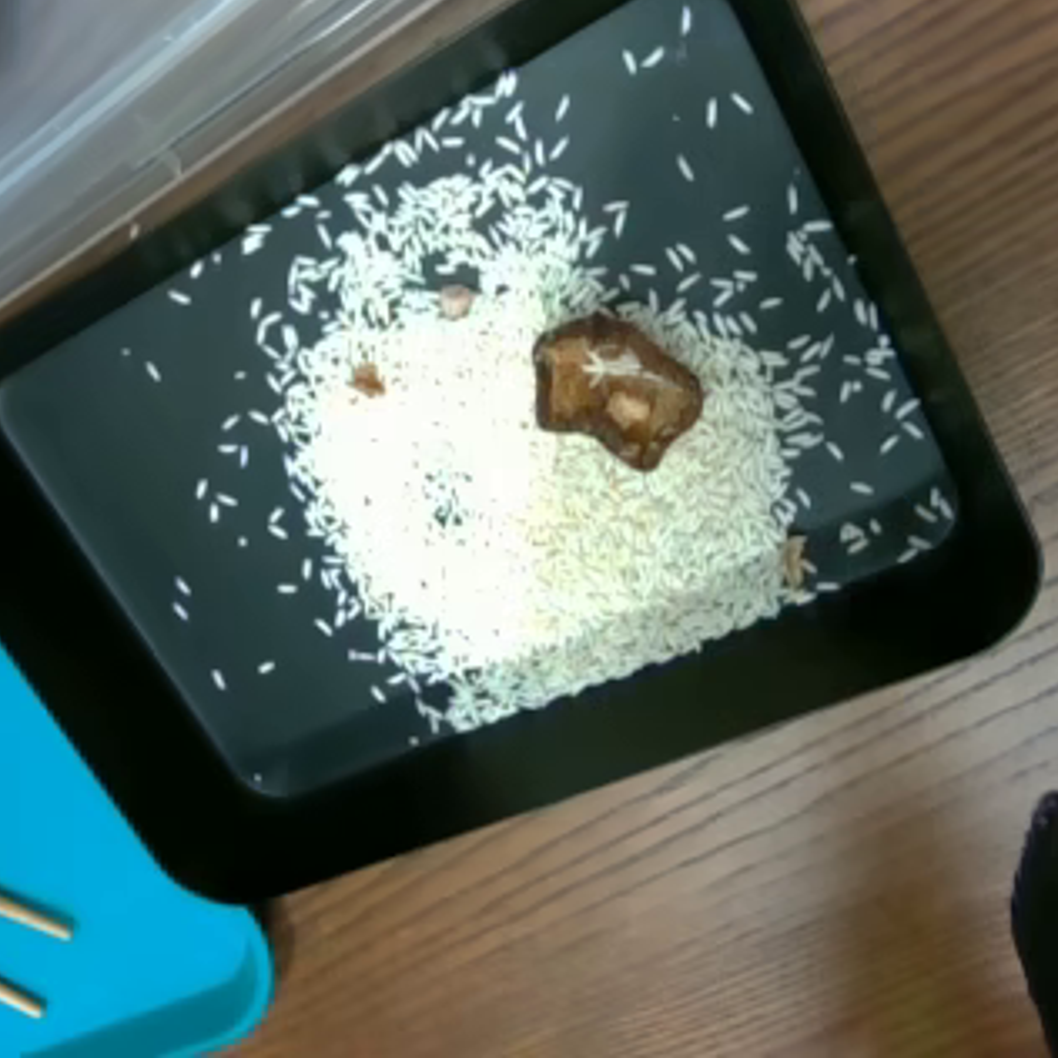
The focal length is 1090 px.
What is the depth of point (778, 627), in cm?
31.2
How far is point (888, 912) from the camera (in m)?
0.344
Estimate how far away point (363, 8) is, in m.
0.275
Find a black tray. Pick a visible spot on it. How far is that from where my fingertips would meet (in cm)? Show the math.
Where the fingertips would meet: pixel (490, 850), depth ≈ 9.5 cm
Black tray: pixel (246, 842), depth ≈ 35.7 cm
Forward = object depth - fingertip depth = 35.7 - 9.5 = 26.2 cm
Right of the fingertips ≈ -8.1 cm
Down from the fingertips ≈ 9.4 cm
Total distance = √(forward² + right² + down²) = √(26.2² + (-8.1)² + 9.4²) = 29.0 cm
